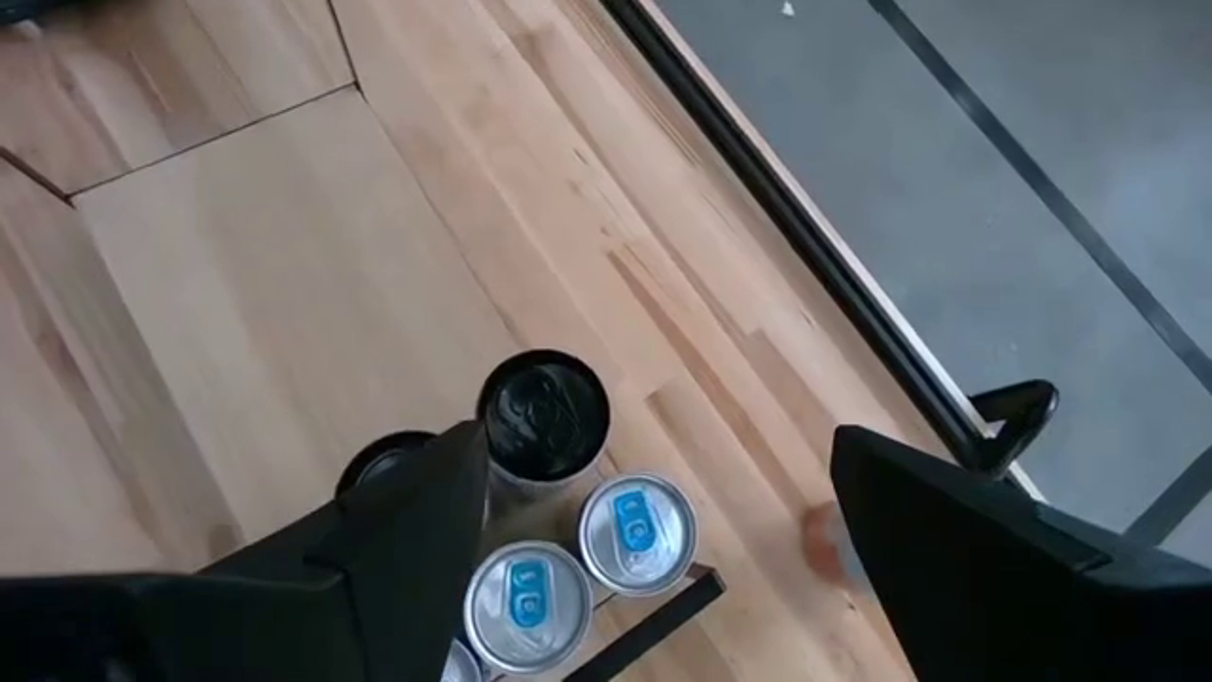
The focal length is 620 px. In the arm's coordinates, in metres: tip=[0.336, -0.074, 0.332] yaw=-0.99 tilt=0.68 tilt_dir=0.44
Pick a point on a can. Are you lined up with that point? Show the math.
Can: pixel (637, 527)
Spot straight below the gripper: (600, 501)
Error right in the picture ~ 0.016 m
Error up in the picture ~ -0.012 m
Picture right, in the arm's axes = (cos(yaw), sin(yaw)) = (cos(-0.99), sin(-0.99)) = (0.549, -0.836)
Picture up, in the arm's axes = (-sin(yaw), cos(yaw)) = (0.836, 0.549)
Move = error right * picture right + error up * picture up = 0.016 * (0.549, -0.836) + (-0.012) * (0.836, 0.549) = (-0.001, -0.020) m
Goal = tip + move = (0.336, -0.074) + (-0.001, -0.020) = (0.335, -0.094) m
Distance to move = sqrt((-0.001)**2 + (-0.020)**2) = 0.02002 m
Lined up (within 0.02 m)? 0.02002 >= 0.02, so no
